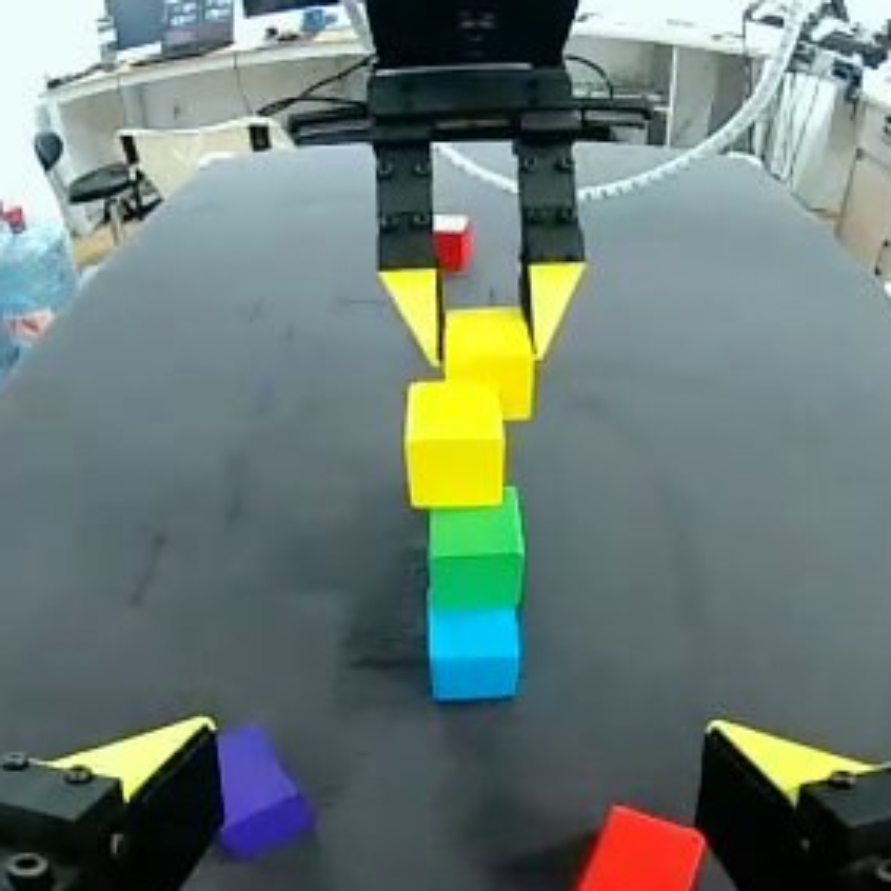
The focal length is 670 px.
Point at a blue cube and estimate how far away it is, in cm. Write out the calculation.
Pixel: (472, 646)
Edge pixels: (431, 654), (519, 654)
Apparent span = 519 − 431 = 88 px
True span ≈ 2.9 cm
Depth = focal length × true span / apparent span = 670 × 2.9 / 88 = 22.1 cm
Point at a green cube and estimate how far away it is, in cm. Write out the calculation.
Pixel: (472, 545)
Edge pixels: (477, 510), (477, 608)
Apparent span = 608 − 510 = 98 px
True span ≈ 3.3 cm
Depth = focal length × true span / apparent span = 670 × 3.3 / 98 = 22.6 cm
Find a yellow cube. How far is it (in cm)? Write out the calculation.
Pixel: (450, 418)
Edge pixels: (454, 380), (454, 507)
Apparent span = 507 − 380 = 127 px
True span ≈ 4.2 cm
Depth = focal length × true span / apparent span = 670 × 4.2 / 127 = 22.2 cm
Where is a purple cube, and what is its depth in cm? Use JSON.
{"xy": [270, 813], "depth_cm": 18.2}
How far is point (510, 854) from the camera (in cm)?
19.5
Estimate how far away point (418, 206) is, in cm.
22.6
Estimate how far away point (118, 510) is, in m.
0.31
